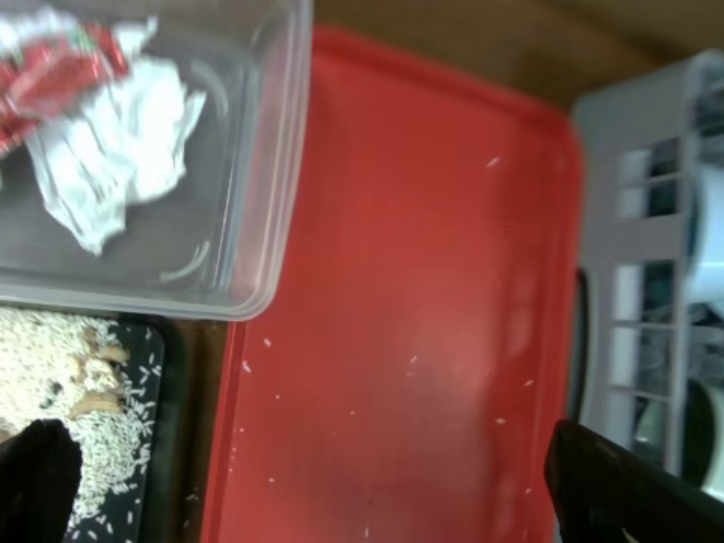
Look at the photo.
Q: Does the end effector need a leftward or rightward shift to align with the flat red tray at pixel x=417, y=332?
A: right
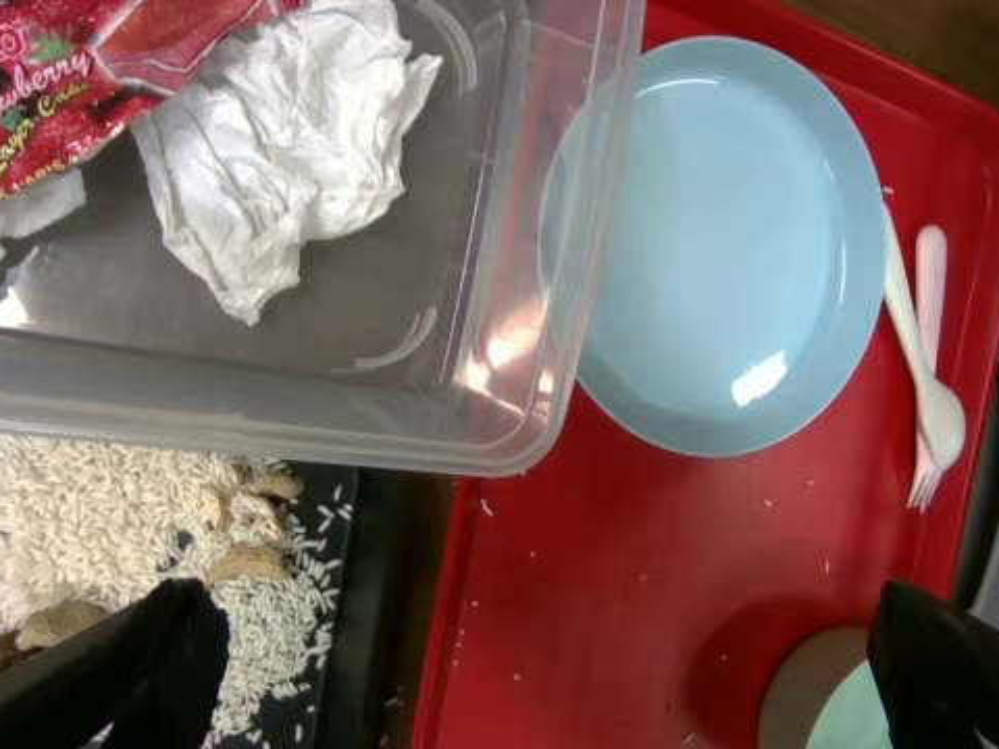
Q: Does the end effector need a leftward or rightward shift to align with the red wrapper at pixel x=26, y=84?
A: left
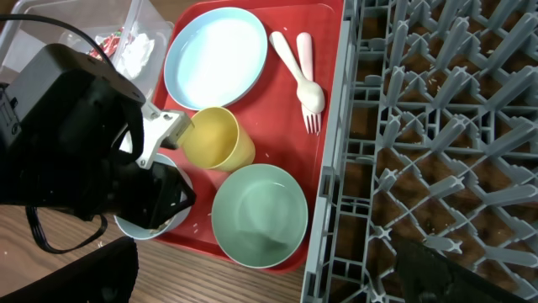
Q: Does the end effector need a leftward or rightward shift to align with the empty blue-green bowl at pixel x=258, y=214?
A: left
